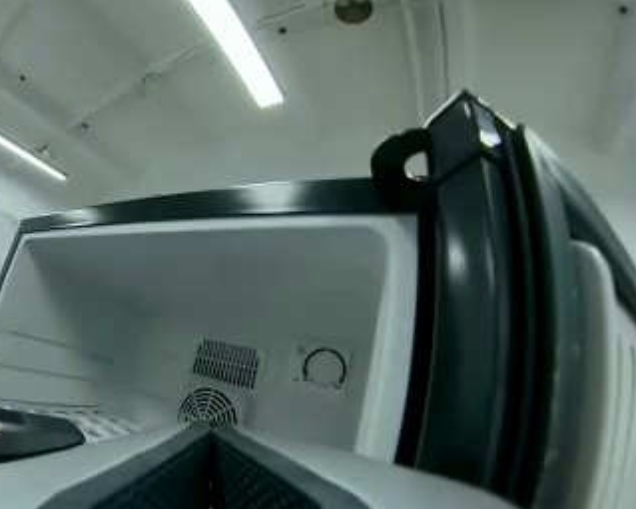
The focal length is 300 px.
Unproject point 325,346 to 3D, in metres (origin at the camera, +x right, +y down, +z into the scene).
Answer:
(0.011, 0.097, 0.320)

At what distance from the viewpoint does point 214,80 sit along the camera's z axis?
8.572 ft

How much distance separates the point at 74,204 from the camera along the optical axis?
3.93m

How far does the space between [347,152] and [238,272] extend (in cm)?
299.5

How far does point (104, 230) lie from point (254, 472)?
19.9 centimetres

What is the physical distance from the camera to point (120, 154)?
11.660ft

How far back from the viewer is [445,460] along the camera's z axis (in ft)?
0.24

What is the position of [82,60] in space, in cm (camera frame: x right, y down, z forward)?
(-221.9, -211.6, 218.8)

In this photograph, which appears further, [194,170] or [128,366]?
[194,170]

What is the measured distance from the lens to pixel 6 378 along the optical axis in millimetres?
190

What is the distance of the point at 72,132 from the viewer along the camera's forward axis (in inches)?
117.12

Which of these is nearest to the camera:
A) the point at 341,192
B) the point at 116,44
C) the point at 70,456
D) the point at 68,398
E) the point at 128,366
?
the point at 70,456

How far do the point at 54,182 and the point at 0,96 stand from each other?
66.92 inches

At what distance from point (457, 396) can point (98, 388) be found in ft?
1.41

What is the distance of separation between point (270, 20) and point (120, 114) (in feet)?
7.99

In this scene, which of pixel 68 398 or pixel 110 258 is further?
pixel 68 398

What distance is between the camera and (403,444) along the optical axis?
10.2 centimetres

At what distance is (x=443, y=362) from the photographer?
0.289 feet

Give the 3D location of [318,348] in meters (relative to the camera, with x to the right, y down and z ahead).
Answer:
(0.003, 0.100, 0.321)

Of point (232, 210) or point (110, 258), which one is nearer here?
point (232, 210)

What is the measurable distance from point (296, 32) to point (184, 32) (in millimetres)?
959

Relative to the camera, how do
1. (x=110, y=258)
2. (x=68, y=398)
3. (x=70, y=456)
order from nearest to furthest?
(x=70, y=456) < (x=110, y=258) < (x=68, y=398)

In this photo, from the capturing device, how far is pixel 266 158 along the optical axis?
3.25 meters
